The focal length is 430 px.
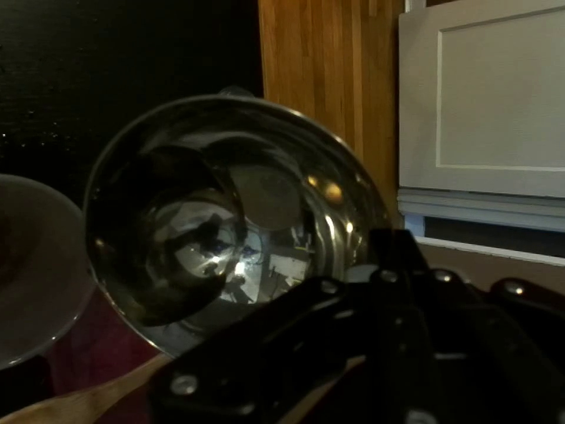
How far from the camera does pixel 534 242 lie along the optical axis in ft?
5.68

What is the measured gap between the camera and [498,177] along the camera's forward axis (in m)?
1.71

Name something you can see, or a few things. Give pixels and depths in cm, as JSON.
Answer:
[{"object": "bowl", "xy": [182, 236], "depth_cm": 20.3}, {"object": "cup", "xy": [0, 277], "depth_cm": 30.8}]

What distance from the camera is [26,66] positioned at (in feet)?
1.22

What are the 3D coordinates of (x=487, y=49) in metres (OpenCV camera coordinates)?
(0.801, -0.635, 1.648)

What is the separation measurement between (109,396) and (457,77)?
1814mm

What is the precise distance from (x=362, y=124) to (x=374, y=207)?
5.888 ft

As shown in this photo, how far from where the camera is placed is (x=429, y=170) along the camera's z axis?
6.242ft

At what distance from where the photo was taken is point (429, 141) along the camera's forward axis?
188.4 cm

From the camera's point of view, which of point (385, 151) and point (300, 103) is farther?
point (385, 151)

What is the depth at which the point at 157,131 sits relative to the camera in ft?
0.59

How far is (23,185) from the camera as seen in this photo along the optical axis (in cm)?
22.6

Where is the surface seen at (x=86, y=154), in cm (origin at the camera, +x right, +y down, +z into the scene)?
(-18.2, -5.3, 41.4)

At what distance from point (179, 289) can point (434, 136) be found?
1.84 m

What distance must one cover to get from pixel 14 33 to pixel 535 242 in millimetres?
1879

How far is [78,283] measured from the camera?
0.879 feet

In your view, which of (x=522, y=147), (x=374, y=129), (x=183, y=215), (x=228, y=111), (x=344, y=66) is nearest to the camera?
(x=228, y=111)

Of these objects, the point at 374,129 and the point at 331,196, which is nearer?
the point at 331,196
